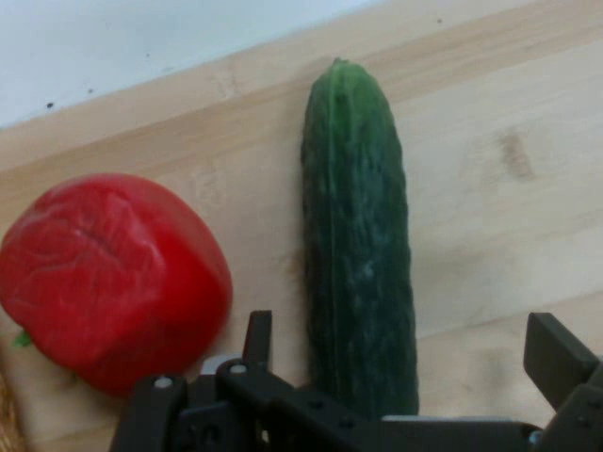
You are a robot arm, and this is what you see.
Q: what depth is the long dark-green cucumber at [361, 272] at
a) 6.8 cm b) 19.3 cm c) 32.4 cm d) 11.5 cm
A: b)
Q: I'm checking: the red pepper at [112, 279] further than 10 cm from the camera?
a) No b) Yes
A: b)
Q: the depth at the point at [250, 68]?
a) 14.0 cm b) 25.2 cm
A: b)
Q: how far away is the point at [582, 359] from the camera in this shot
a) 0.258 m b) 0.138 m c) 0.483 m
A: b)
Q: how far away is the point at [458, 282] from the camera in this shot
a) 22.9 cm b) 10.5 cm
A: a)
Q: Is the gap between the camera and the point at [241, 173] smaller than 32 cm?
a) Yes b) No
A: a)
